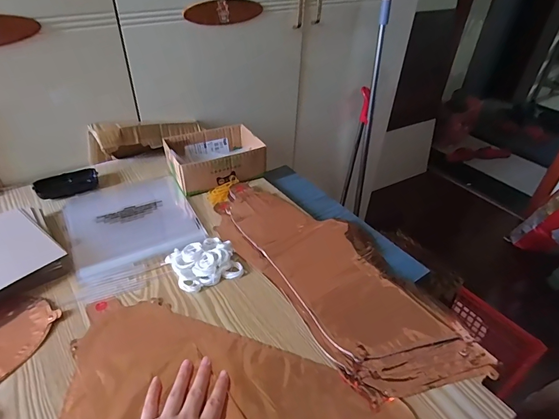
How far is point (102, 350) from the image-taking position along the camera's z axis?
44.4 centimetres

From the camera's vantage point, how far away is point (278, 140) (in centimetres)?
110.1

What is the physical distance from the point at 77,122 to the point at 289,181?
0.458 metres

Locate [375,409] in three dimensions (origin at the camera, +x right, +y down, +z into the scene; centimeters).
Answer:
(10.7, 22.6, 40.5)

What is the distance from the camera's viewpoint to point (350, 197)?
1386 mm

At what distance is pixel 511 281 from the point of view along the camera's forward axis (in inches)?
73.47

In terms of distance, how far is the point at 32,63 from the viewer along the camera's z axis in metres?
0.638

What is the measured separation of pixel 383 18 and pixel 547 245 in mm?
1395

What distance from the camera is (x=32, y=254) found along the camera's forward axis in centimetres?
53.5

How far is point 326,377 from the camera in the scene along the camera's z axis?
42.9 centimetres

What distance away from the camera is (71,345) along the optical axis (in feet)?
1.465

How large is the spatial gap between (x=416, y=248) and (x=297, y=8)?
67.7 centimetres

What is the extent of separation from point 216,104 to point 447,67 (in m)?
1.944

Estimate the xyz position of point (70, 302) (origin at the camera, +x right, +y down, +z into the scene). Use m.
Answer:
(-0.293, 0.131, 0.497)

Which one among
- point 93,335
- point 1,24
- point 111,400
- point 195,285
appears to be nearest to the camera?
point 111,400

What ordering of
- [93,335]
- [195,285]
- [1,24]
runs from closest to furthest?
[93,335]
[195,285]
[1,24]

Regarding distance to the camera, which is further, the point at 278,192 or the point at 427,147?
the point at 427,147

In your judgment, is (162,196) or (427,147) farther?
(427,147)

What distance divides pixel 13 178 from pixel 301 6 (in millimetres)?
773

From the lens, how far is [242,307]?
506 mm

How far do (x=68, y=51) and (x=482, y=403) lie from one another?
0.857 metres

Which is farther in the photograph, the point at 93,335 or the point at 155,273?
the point at 155,273

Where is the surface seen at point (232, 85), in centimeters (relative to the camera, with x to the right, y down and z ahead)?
(-12.5, -32.5, 93.5)
